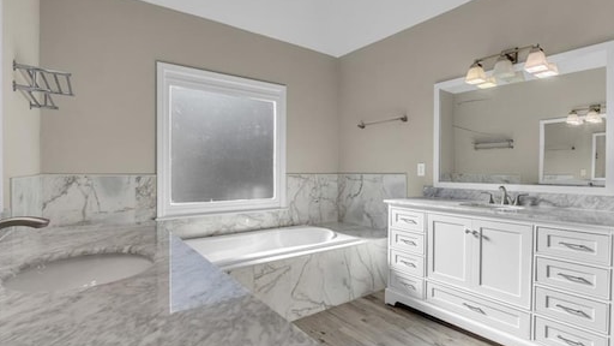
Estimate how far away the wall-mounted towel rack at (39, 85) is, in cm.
183.8
